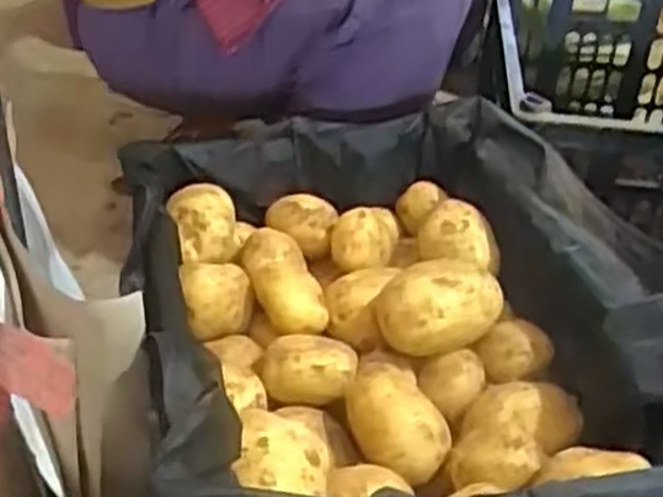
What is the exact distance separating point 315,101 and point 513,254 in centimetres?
26.4

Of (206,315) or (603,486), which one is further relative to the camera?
(206,315)

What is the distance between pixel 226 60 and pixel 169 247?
27.4 cm

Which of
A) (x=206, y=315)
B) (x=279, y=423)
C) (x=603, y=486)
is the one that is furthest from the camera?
(x=206, y=315)

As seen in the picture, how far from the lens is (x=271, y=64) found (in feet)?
3.004

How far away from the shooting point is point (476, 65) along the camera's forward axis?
131.2 cm

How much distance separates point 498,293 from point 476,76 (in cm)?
63.8

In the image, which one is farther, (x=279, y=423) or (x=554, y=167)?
(x=554, y=167)

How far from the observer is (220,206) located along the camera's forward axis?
819 mm

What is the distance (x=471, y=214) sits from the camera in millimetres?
821

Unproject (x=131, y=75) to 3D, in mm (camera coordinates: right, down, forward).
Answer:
(-235, -202, 1086)

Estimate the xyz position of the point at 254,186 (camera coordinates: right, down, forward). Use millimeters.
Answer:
(-74, -58, 879)

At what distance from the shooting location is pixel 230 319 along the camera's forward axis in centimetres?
76.5

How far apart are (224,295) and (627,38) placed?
2.709 ft

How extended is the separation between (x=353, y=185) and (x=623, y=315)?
0.999 ft

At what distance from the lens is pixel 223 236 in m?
0.812

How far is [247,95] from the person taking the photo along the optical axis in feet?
3.200

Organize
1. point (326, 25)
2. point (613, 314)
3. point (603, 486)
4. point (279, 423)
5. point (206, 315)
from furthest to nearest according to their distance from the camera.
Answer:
point (326, 25), point (206, 315), point (613, 314), point (279, 423), point (603, 486)

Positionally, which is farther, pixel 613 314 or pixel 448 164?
pixel 448 164

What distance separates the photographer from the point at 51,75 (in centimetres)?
141.8

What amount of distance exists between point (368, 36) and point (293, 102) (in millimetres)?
127

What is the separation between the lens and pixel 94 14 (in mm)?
1027

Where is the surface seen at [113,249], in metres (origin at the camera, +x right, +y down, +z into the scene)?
(-0.269, 0.001, 1.136)
